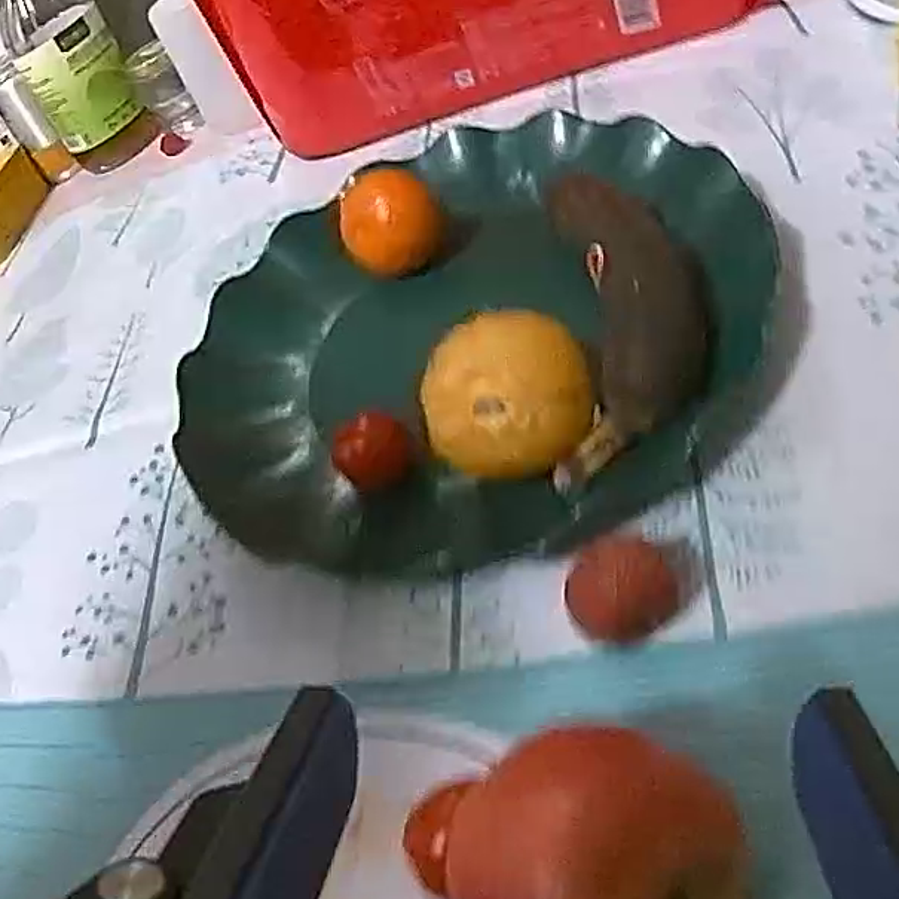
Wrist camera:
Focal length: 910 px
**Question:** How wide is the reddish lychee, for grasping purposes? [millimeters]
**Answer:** around 31 millimeters

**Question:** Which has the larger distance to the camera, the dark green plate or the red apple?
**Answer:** the dark green plate

